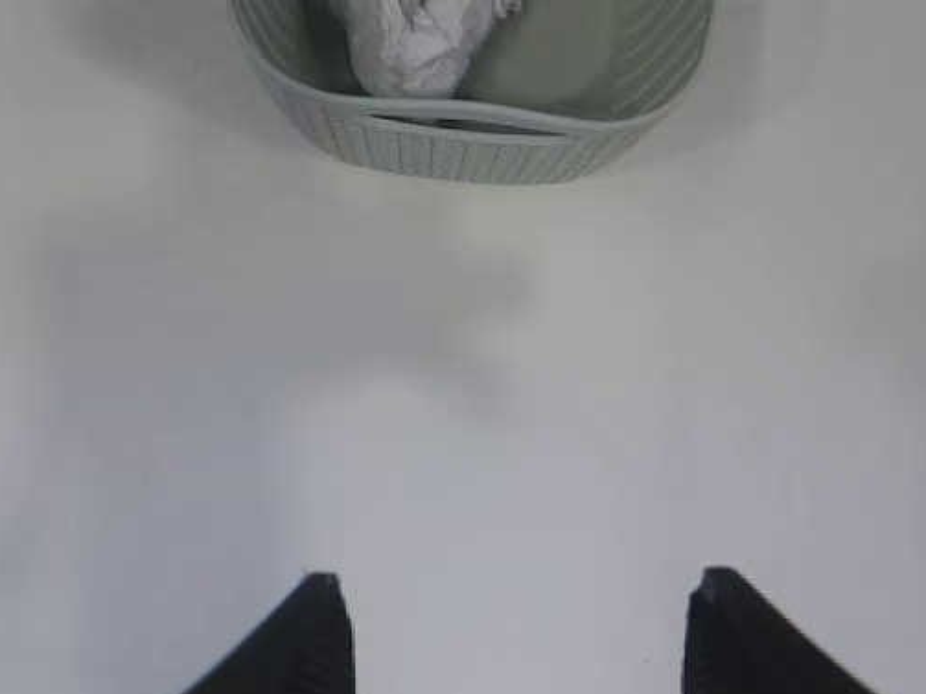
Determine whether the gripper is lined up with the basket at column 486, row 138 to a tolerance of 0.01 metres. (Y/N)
N.

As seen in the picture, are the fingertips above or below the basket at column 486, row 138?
Below.

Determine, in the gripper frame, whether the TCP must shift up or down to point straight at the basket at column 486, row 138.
Up.

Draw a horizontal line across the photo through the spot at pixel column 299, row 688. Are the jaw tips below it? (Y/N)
N.

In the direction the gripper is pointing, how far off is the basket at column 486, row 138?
Roughly 0.199 metres.

